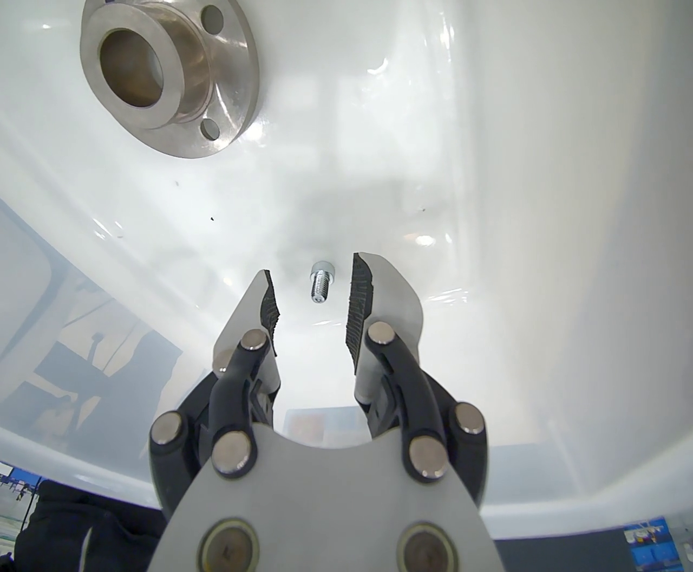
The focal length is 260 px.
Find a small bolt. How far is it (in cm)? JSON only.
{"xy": [321, 282], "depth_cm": 13.1}
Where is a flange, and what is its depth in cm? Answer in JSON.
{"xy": [167, 76], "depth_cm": 6.4}
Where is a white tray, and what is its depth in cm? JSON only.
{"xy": [487, 162], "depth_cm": 9.4}
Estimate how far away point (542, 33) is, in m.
0.07
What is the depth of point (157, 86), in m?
0.07
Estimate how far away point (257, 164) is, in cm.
10.4
